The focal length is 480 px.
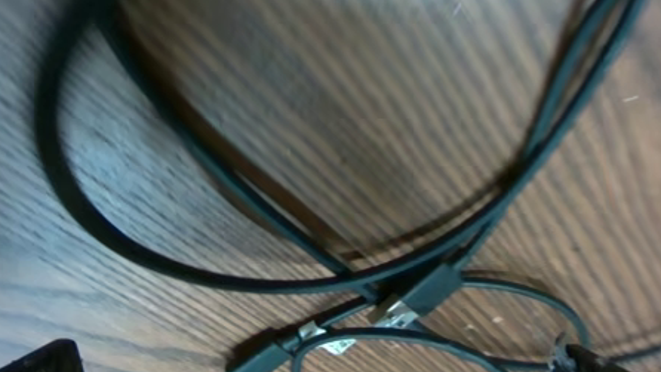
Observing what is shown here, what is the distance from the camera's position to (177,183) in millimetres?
125

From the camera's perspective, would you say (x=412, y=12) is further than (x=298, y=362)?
No

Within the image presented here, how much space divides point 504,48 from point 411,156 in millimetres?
35

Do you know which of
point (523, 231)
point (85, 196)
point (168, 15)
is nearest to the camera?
point (168, 15)

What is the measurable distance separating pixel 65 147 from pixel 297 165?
57 millimetres

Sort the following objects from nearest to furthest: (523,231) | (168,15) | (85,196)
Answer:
(168,15), (85,196), (523,231)

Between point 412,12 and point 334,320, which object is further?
point 334,320

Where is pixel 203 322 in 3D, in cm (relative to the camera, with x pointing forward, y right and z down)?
(15.4, -4.1, 4.4)

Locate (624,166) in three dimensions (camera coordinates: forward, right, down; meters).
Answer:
(0.143, 0.087, -0.006)

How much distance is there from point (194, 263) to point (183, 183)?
0.091ft

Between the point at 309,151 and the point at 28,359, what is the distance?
0.075 meters

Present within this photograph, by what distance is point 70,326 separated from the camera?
0.147 meters

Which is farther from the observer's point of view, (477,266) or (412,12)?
(477,266)

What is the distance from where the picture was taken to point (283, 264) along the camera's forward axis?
0.145 meters

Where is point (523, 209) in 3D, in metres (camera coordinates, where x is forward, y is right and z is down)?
(0.146, 0.058, 0.007)

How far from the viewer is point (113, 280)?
139mm

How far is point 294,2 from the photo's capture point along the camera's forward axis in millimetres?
105

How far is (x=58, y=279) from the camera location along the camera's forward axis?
0.136 meters

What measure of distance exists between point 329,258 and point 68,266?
7.5 cm

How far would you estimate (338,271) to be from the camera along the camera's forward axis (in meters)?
0.146

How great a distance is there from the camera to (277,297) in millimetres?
152

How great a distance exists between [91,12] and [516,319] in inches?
6.43

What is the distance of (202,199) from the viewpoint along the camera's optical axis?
0.128m
